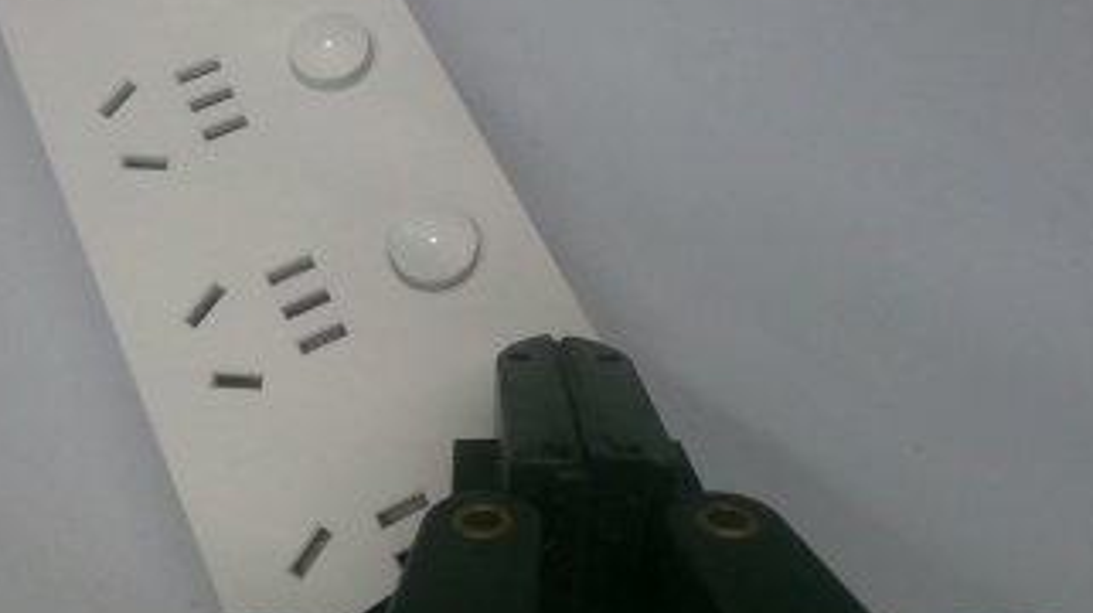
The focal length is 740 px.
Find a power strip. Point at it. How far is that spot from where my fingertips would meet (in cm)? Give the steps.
Where the fingertips would meet: pixel (533, 410), depth ≈ 11.2 cm
Power strip: pixel (250, 236), depth ≈ 11.6 cm
Ahead = object depth − fingertip depth = 11.6 − 11.2 = 0.4 cm
Right of the fingertips ≈ -4.4 cm
Down from the fingertips ≈ -2.7 cm
Straight-line distance = √(ahead² + right² + down²) = √(0.4² + (-4.4)² + (-2.7)²) = 5.2 cm
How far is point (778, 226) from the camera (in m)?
0.155
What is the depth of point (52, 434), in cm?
13.8
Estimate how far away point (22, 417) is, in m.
0.138
